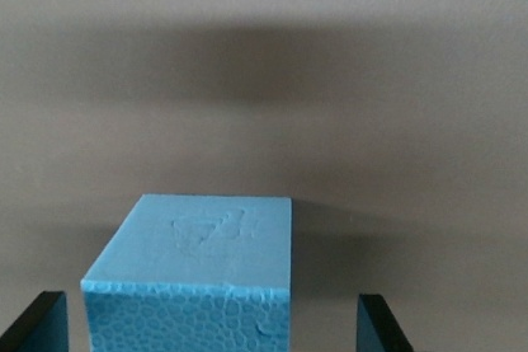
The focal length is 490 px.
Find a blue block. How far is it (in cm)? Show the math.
Location: (185, 292)
Edge pixels: (85, 305), (288, 305)
Span in pixels = 288 - 85 = 203 px
Real span ≈ 5.6 cm
Depth = focal length * real span / span in pixels = 490 * 5.6 / 203 = 13.5 cm
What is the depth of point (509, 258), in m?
0.19
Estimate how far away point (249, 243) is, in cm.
15.5
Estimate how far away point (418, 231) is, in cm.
19.3
